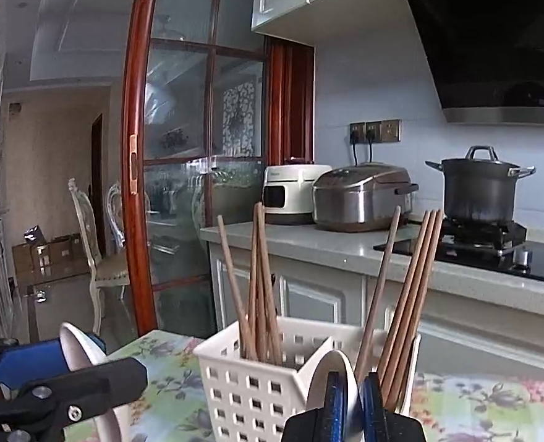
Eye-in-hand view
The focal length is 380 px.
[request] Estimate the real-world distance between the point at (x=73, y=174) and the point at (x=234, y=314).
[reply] 501.9 centimetres.
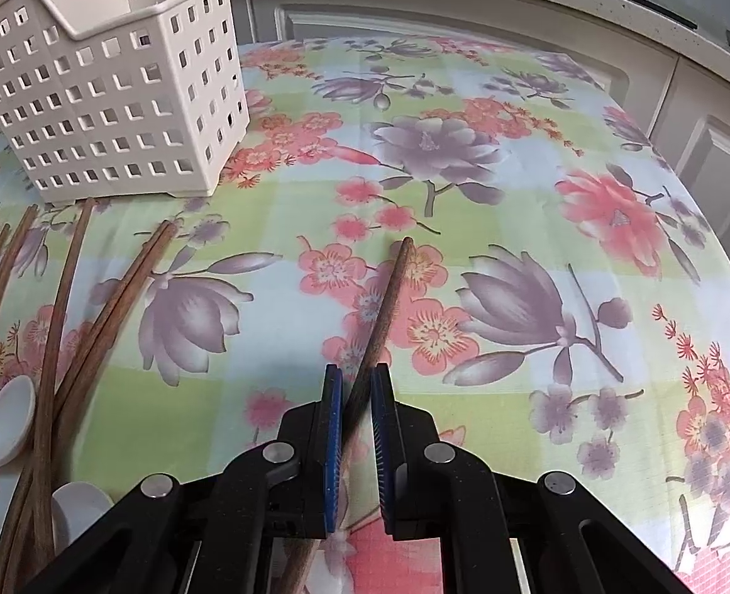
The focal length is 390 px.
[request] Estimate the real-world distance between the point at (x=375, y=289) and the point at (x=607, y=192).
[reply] 16.2 centimetres.
